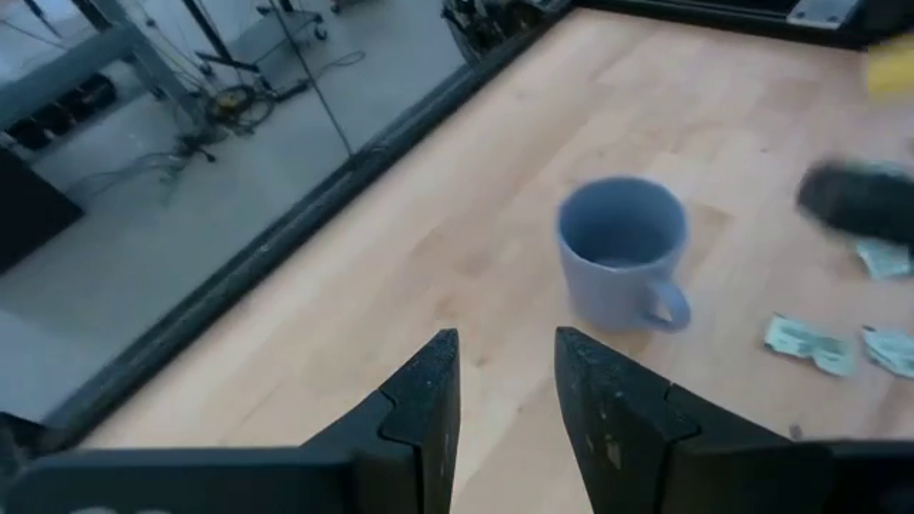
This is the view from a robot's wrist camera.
side offset the mug at <623, 223> (cm; count right as positive):
+12
